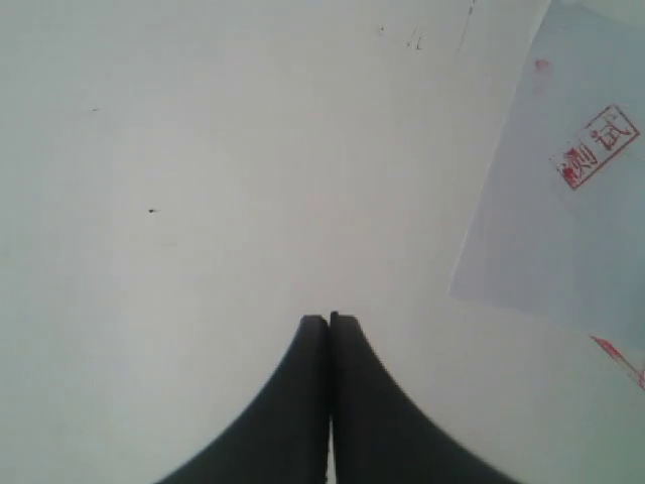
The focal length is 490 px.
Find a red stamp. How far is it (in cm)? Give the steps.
Location: (610, 131)
Edges: (561, 174), (627, 118)
Apparent size = sqrt((627 - 561)**2 + (174 - 118)**2) = 87 px
Real size ~ 3.9 cm
Distance = focal length * real size / apparent size = 490 * 3.9 / 87 = 22.0 cm
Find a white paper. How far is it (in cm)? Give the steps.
Location: (551, 249)
Edges: (548, 315), (629, 28)
Apparent size = sqrt((629 - 548)**2 + (315 - 28)**2) = 298 px
Real size ~ 13.6 cm
Distance = focal length * real size / apparent size = 490 * 13.6 / 298 = 22.4 cm
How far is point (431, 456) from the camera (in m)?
0.065
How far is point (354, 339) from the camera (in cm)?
10.1
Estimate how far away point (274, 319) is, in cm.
23.1
